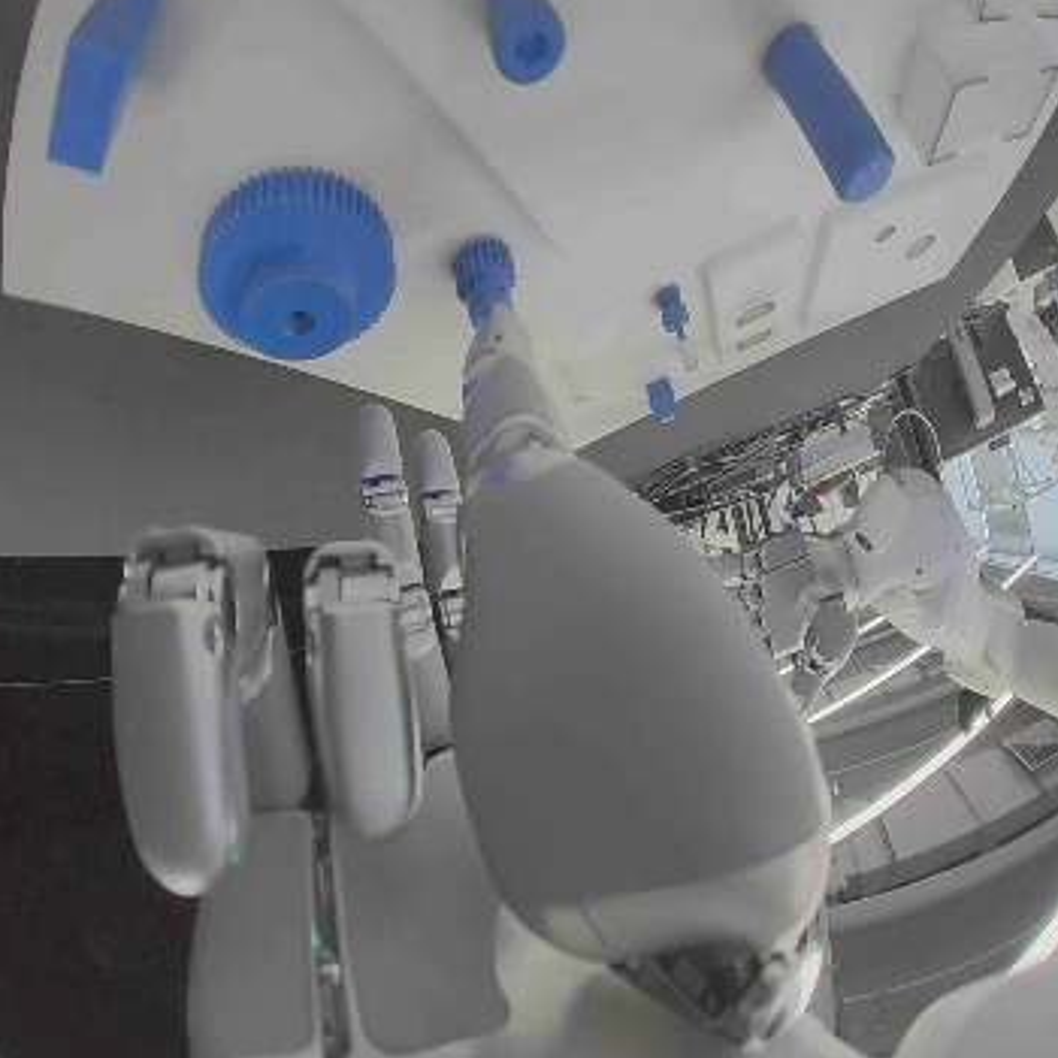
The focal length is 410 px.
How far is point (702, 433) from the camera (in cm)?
50.7
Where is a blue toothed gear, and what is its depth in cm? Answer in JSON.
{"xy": [294, 261], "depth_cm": 9.1}
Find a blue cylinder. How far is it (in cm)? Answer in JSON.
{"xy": [841, 155], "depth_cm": 6.3}
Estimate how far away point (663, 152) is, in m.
0.10
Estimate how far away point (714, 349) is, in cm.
26.4
